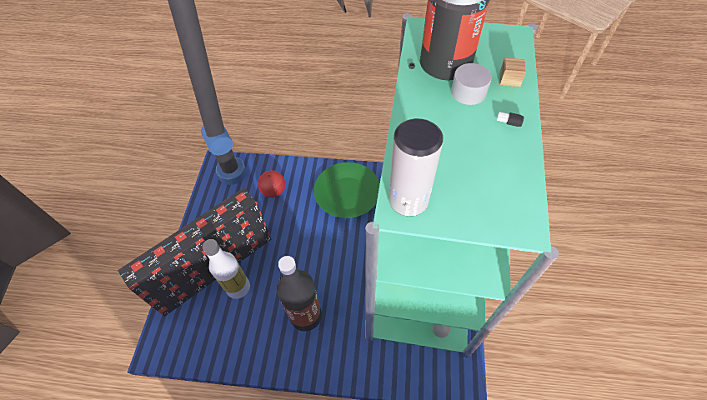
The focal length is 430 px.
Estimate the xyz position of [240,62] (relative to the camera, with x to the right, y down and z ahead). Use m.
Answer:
(-0.699, -0.848, 2.685)

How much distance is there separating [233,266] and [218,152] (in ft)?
1.08

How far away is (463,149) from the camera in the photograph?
2.045ft

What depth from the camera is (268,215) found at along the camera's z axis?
1186 millimetres

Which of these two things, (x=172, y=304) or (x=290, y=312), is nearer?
(x=290, y=312)

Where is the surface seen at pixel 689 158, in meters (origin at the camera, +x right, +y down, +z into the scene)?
(1.719, -0.211, 2.218)

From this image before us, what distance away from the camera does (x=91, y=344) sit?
178.3cm

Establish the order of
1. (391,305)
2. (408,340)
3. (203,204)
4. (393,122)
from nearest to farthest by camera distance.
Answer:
1. (393,122)
2. (391,305)
3. (408,340)
4. (203,204)

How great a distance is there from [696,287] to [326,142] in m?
1.81

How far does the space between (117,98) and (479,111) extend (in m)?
2.50

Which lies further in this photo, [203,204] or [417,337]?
[203,204]

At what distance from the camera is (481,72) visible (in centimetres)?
65.7

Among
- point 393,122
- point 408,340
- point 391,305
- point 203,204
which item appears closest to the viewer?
point 393,122

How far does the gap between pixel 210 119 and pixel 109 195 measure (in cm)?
144.5

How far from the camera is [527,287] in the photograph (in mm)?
609

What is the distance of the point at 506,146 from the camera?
2.050ft

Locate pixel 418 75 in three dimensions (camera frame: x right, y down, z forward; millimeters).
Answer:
(107, -203, 707)

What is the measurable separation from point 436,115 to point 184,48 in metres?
0.55

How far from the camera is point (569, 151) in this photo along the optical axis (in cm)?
226.1

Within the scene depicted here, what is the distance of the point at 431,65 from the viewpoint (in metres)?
0.68

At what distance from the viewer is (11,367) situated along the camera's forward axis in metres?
1.74

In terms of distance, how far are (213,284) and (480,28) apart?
2.744 feet
